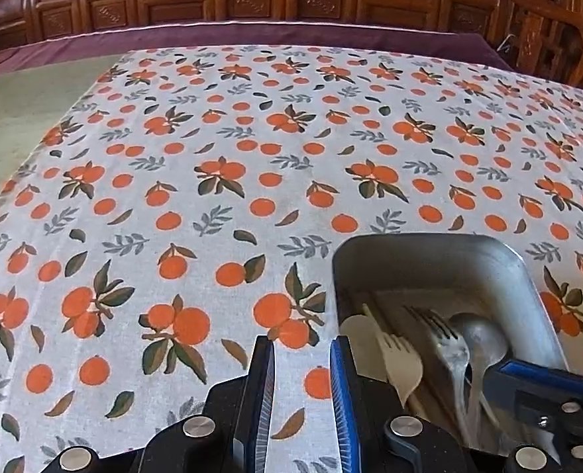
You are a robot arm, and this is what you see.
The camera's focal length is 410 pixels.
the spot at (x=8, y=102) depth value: 51 cm
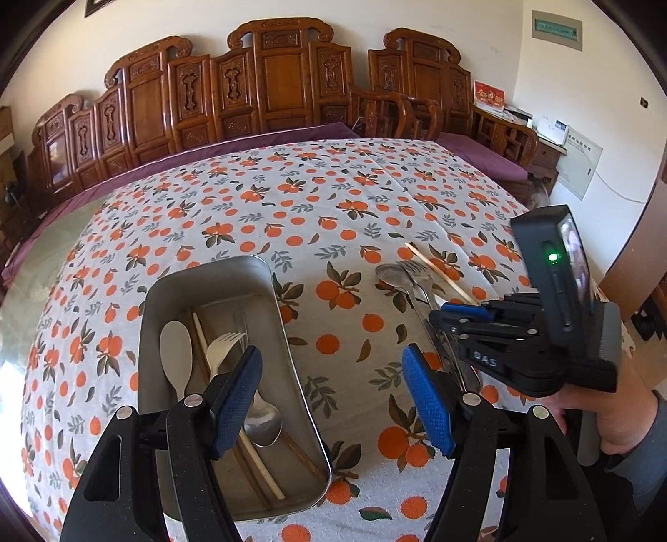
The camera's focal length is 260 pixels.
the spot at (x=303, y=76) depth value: 94 cm
